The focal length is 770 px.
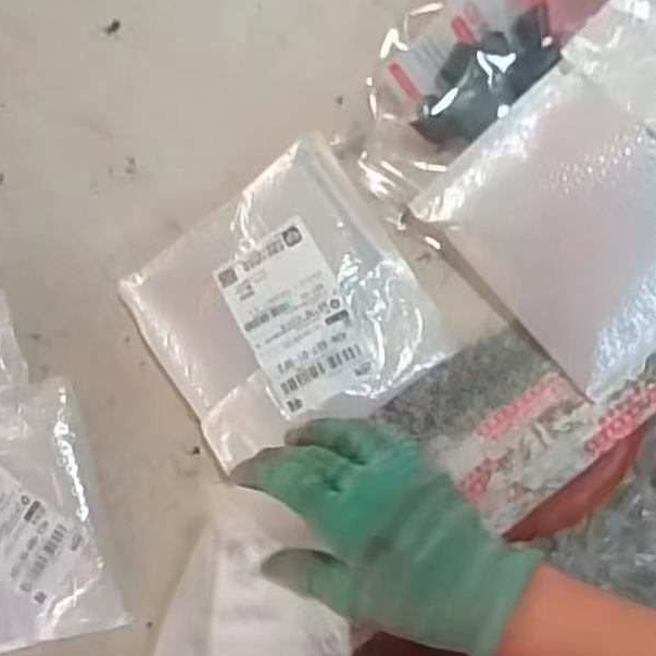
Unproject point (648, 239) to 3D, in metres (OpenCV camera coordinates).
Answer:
(0.213, -0.052, 0.547)

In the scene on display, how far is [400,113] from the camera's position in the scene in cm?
59.4

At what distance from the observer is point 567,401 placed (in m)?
0.564

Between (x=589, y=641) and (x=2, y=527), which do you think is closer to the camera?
(x=589, y=641)

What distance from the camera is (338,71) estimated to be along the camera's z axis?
0.621 meters

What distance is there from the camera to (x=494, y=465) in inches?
22.06

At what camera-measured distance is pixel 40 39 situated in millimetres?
640

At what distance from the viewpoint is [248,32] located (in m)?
0.626

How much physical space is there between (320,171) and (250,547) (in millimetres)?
279

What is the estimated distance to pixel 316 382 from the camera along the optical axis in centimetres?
53.9

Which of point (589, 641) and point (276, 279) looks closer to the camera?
point (589, 641)

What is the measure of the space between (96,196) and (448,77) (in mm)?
274

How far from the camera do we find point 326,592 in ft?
1.265

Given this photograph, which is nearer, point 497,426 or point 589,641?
point 589,641

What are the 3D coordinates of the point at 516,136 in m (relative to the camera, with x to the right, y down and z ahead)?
(0.126, -0.123, 0.565)

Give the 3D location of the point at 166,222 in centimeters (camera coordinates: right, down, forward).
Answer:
(-12.7, -7.6, 61.8)

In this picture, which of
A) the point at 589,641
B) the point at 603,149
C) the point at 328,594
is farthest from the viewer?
the point at 603,149

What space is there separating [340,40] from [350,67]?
0.021m

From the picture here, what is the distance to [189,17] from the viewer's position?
24.83 inches

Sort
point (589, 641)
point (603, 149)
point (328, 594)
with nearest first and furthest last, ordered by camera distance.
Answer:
point (589, 641) → point (328, 594) → point (603, 149)

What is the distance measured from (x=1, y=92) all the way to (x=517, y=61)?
0.391 m

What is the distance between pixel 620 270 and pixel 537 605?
277 millimetres

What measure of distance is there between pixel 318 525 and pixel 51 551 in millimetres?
279
